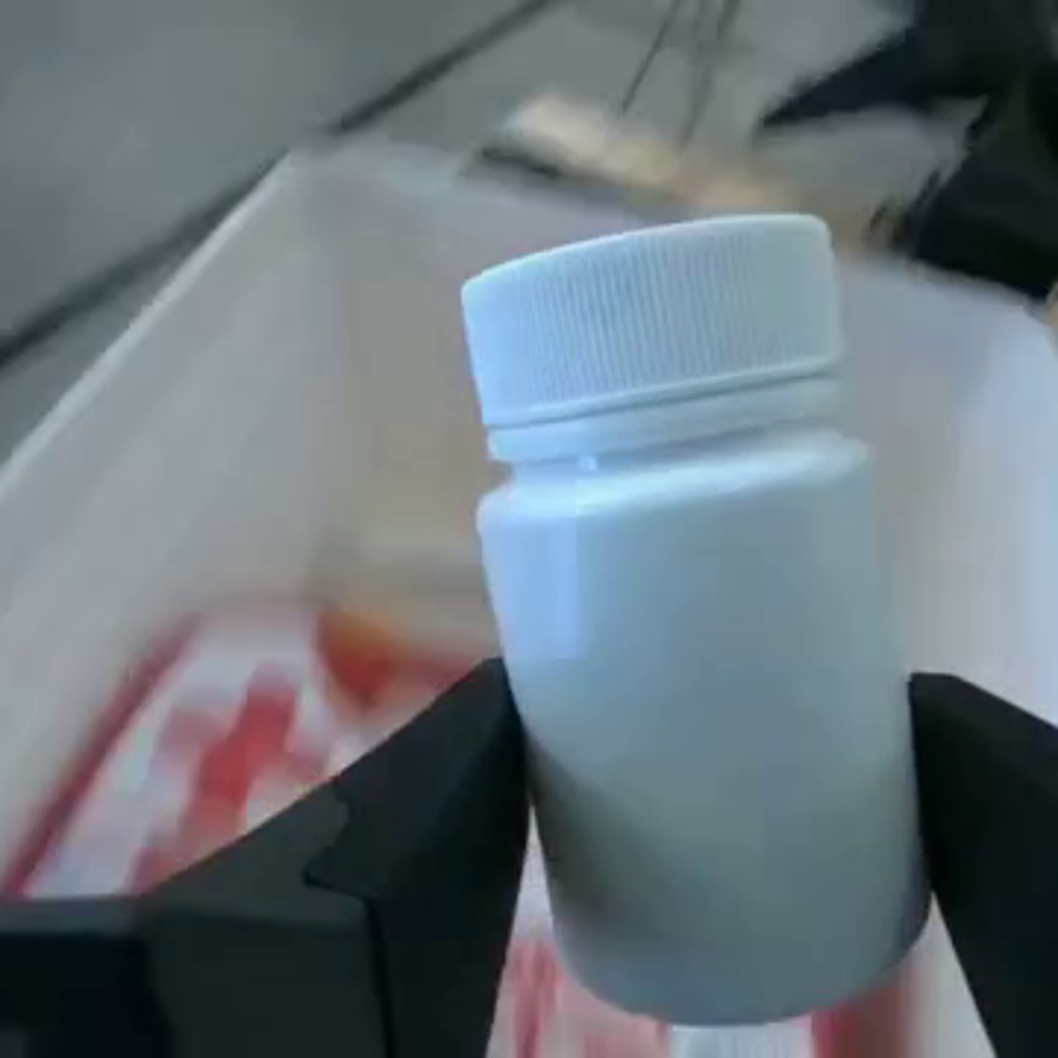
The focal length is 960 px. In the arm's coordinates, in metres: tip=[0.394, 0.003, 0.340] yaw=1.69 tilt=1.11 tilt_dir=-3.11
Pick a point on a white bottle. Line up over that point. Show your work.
White bottle: pixel (683, 589)
Spot straight below the gripper: (719, 703)
Gap right in the image ~ -0.010 m
Gap up in the image ~ -0.007 m, ignoring height (the point only appears above the landing spot because of the viewpoint)
Image right, in the arm's axes = (cos(yaw), sin(yaw)) = (cos(1.69), sin(1.69)) = (-0.119, 0.993)
Image up, in the arm's axes = (-sin(yaw), cos(yaw)) = (-0.993, -0.119)
Move = gap right * image right + gap up * image up = -0.010 * (-0.119, 0.993) + (-0.007) * (-0.993, -0.119) = (0.008, -0.009) m
Goal = tip + move = (0.394, 0.003) + (0.008, -0.009) = (0.402, -0.006) m
Length of the move = sqrt(0.008**2 + (-0.009)**2) = 0.012 m
Lined up before the move (within 0.02 m)? 0.012 < 0.02, so yes
